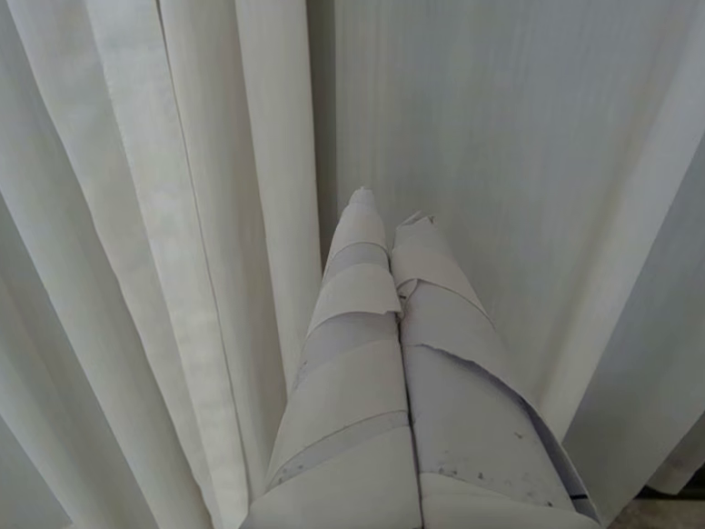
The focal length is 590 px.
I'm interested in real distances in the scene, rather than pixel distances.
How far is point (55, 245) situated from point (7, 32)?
141mm

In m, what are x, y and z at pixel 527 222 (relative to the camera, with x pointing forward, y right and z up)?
(0.510, 0.149, 0.036)

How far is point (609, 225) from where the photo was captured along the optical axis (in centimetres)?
46.5

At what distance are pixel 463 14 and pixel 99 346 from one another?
0.364m

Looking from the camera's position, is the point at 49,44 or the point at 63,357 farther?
the point at 63,357

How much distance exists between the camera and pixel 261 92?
0.342m

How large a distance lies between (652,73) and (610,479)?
0.604m

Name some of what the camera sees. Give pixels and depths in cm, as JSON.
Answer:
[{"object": "curtains", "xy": [27, 220], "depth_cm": 38.6}]

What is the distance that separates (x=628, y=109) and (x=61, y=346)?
568mm

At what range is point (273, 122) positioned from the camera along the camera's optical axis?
354mm

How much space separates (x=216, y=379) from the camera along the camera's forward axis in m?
0.472

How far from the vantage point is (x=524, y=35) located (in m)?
0.401

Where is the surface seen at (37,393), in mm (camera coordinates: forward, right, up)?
(608, -333, -136)

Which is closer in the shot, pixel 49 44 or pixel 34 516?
pixel 49 44

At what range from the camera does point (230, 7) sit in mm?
312

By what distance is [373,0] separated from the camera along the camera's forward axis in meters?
0.381

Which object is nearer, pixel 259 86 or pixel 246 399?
pixel 259 86

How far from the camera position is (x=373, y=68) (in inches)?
16.31
